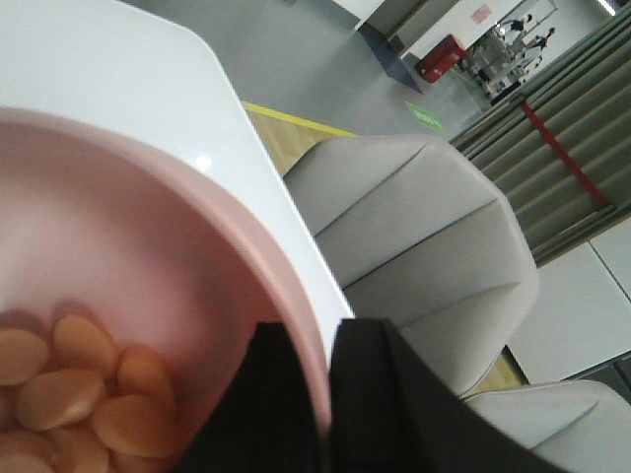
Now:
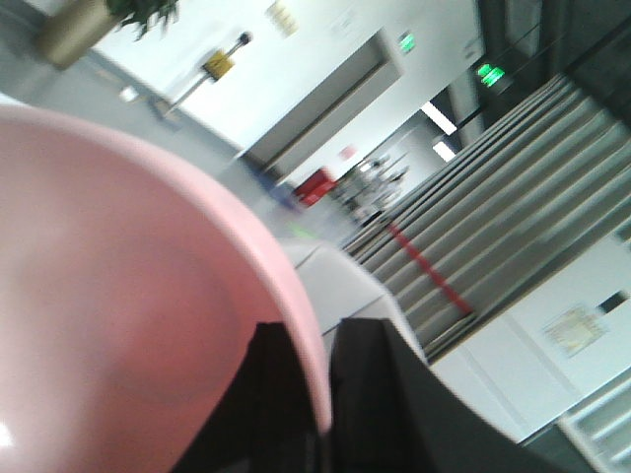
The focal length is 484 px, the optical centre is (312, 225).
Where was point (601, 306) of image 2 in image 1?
out of view
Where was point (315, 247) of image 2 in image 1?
[423, 145]
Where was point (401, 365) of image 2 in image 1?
on the gripper
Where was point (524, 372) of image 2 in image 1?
out of view
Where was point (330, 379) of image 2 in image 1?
on the gripper
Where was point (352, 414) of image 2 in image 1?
on the gripper
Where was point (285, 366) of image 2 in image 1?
on the gripper
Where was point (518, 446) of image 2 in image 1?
on the gripper
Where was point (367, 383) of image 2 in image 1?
on the gripper
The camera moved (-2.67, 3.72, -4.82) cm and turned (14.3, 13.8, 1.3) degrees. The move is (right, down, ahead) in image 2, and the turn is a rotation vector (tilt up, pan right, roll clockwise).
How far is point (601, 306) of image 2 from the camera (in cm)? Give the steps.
In image 1: out of view, so can't triangulate
Depth by eye ≈ 258.2 cm
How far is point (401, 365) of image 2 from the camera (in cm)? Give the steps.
In image 1: it moves with the camera, so can't triangulate
Depth by eye ≈ 9.6 cm
